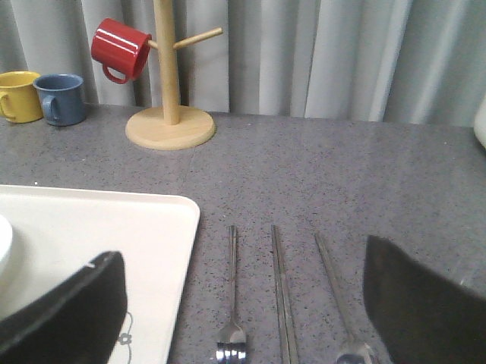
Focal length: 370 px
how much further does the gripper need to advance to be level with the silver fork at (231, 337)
That'd be 0.154m.
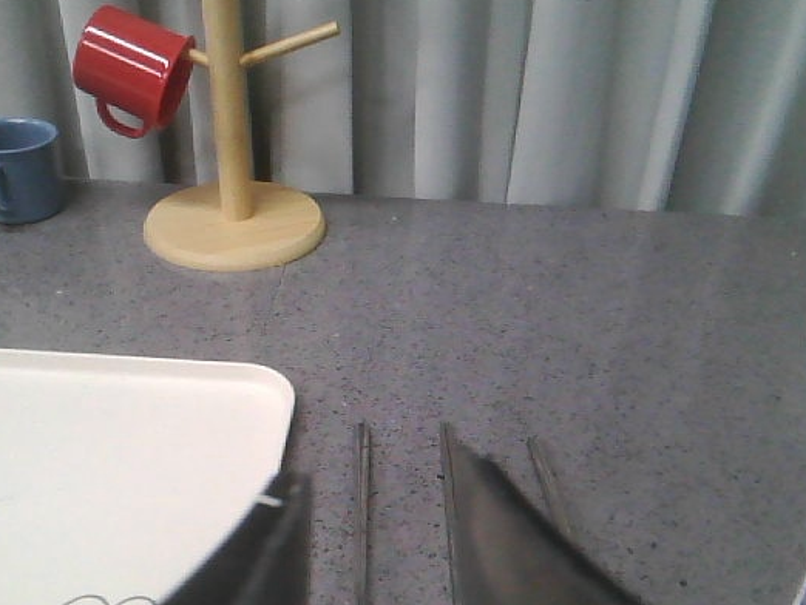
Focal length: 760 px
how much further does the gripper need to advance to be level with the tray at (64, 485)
That'd be 0.239m.
